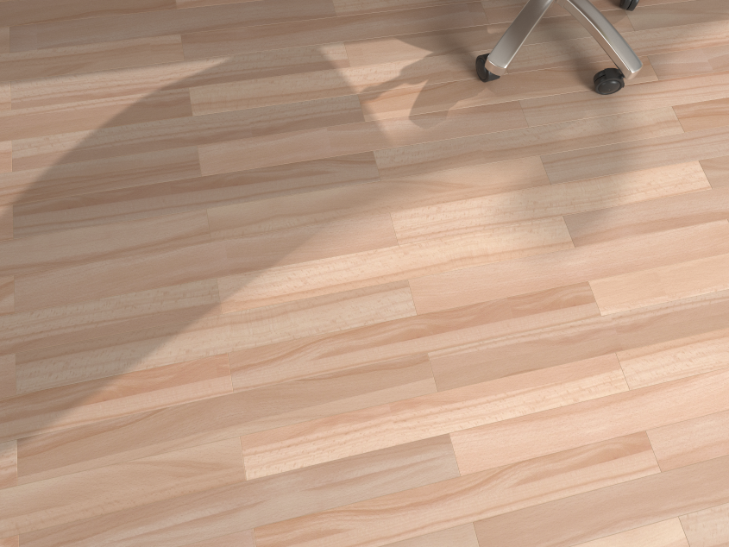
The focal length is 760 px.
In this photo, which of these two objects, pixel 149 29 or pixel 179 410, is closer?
pixel 179 410

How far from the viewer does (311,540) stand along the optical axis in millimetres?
1519

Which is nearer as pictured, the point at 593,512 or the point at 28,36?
the point at 593,512

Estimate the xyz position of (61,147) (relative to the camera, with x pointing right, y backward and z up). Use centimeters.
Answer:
(-71, -177, 30)

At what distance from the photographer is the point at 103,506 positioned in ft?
4.94

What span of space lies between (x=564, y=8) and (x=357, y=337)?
102 centimetres

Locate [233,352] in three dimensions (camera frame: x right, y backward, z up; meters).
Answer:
(-0.27, -1.63, -0.16)

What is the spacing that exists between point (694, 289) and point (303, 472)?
0.99 metres

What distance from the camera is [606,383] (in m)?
1.69

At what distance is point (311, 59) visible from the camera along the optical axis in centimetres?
193

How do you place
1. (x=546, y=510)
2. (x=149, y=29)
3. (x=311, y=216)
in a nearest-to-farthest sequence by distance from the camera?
(x=546, y=510) → (x=311, y=216) → (x=149, y=29)

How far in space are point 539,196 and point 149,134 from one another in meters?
0.96

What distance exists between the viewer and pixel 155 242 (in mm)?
1705

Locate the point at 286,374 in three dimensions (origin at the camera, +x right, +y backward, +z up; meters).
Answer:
(-0.16, -1.63, -0.21)

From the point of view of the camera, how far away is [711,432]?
1.67m

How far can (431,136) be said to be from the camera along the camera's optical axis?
1.88 metres

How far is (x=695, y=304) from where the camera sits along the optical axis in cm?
178

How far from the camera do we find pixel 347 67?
1.93 meters

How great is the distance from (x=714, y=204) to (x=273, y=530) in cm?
129

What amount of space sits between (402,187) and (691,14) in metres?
1.06

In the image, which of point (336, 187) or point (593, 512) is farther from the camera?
point (336, 187)

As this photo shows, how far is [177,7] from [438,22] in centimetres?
70

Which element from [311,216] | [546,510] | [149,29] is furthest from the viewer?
[149,29]
